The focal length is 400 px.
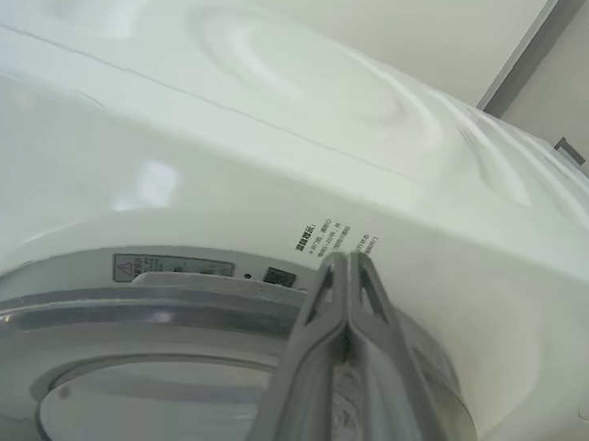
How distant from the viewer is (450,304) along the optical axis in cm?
21.4

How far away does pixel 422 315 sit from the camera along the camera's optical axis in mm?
219

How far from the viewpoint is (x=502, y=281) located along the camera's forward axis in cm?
21.1

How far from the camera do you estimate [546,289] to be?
0.715 ft

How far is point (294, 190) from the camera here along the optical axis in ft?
0.59

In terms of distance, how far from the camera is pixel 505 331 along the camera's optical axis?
236 mm

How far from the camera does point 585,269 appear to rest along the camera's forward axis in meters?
0.22

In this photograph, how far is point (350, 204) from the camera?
0.18 m

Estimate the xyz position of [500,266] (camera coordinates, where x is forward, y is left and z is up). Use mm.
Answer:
(207, -111, -25)

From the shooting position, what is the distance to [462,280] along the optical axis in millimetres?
206
